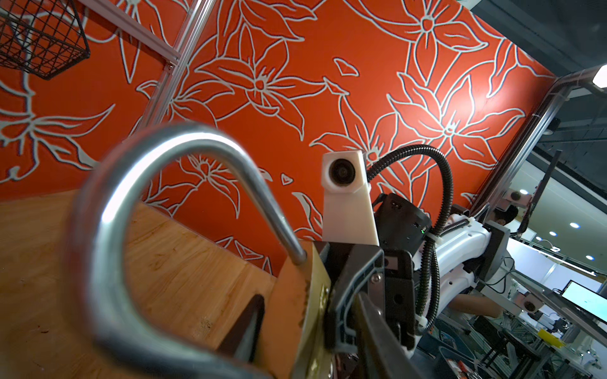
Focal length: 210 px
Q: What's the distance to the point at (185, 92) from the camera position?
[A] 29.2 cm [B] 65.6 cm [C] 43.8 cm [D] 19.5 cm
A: B
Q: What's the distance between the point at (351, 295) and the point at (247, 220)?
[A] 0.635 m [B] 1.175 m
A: A
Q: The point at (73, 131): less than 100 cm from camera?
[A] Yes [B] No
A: A
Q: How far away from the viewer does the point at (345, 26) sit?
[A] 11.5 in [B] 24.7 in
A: B
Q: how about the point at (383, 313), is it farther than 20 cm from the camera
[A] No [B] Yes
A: A
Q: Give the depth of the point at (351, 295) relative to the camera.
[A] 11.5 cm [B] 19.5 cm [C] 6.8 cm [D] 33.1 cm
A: A
